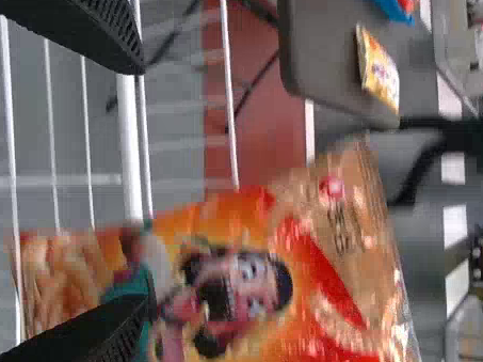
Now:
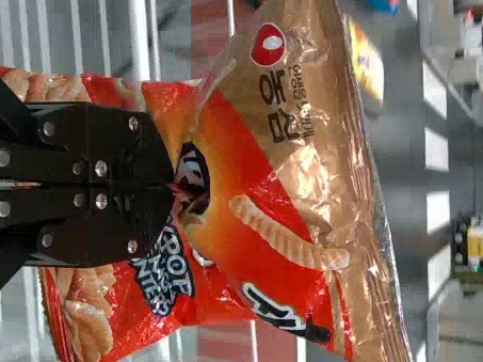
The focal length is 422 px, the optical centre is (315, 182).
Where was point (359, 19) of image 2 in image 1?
[372, 30]
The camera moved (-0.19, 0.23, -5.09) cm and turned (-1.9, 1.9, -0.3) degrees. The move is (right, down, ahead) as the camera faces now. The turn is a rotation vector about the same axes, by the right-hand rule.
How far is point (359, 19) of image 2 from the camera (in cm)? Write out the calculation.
In image 1: (372, 30)
Lens distortion: small
Without the rotation = (372, 30) rotated by (1.9, -1.9, 0.3) degrees = (359, 15)
Parallax in y = 15 - 19 = -4 px, too small to triangulate
Estimated depth ≈ 136.9 cm
